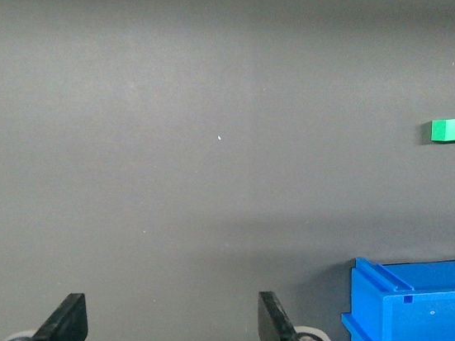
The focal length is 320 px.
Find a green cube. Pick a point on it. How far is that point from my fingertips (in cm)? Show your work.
Where the fingertips would meet: at (173, 316), depth ≈ 16.4 cm
Green cube: at (443, 129), depth ≈ 54.3 cm
Forward = object depth − fingertip depth = 54.3 − 16.4 = 37.9 cm
Right of the fingertips ≈ 43.8 cm
Down from the fingertips ≈ -17.5 cm
Total distance = √(forward² + right² + down²) = √(37.9² + 43.8² + (-17.5)²) = 60.5 cm
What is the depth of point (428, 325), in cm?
58.7
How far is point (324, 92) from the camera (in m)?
0.559
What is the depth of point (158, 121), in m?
0.578
